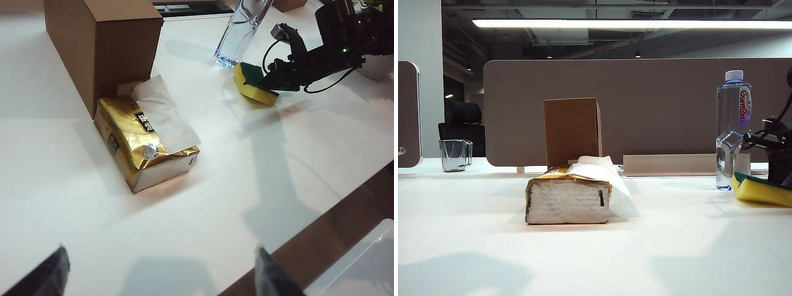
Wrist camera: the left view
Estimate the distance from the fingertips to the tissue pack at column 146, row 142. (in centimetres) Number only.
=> 30.8
